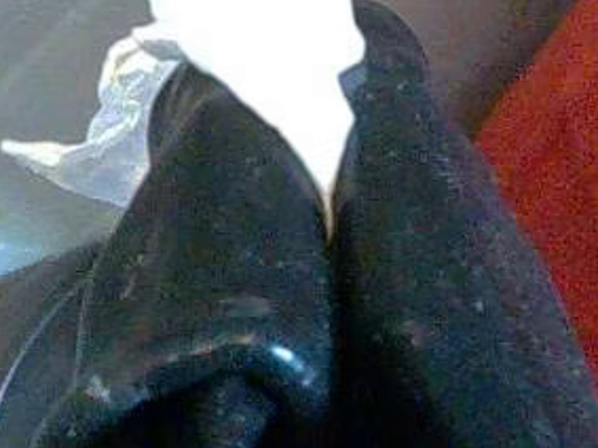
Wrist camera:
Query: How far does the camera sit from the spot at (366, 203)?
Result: I'd estimate 6.2 centimetres.
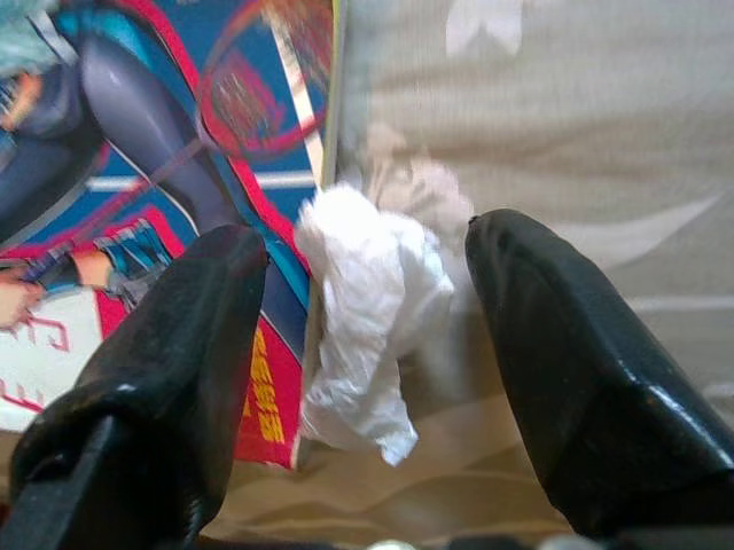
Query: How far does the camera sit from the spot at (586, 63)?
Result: I'd estimate 9.8 centimetres.
